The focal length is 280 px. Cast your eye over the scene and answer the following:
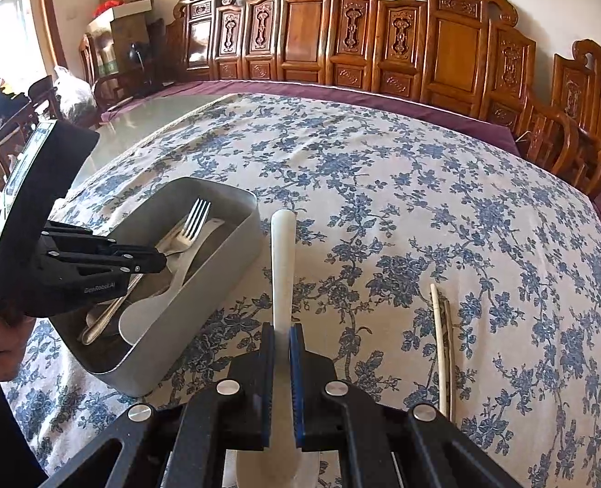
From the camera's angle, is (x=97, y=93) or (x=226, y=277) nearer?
(x=226, y=277)

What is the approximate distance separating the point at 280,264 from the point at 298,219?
0.173 m

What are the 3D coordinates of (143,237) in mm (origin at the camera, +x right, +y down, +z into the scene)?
(-168, -9, 271)

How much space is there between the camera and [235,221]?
301mm

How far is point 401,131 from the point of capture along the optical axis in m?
0.495

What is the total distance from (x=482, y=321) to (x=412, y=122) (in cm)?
46.9

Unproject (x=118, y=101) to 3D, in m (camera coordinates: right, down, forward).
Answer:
(-1.107, -0.924, 1.337)

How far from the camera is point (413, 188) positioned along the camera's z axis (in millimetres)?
358

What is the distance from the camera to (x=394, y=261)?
26.9 cm

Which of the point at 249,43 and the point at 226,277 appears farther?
the point at 249,43

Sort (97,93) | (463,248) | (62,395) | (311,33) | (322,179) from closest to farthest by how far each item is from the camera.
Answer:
(62,395) → (463,248) → (322,179) → (311,33) → (97,93)

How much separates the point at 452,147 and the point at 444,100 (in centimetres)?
74.0

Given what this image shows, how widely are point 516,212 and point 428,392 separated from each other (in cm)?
31.7

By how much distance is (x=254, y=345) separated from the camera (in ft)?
0.695

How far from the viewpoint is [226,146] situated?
461 millimetres

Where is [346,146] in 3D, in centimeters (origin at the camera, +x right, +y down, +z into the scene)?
(7.6, -16.1, 44.4)

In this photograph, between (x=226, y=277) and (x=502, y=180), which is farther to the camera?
(x=502, y=180)

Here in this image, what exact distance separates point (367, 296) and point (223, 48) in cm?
167.6

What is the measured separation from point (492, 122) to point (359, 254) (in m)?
1.112

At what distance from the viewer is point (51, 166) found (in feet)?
0.313

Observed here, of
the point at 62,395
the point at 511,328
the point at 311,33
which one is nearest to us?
the point at 62,395

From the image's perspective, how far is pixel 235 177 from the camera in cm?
38.5

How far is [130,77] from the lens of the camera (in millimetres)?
1334
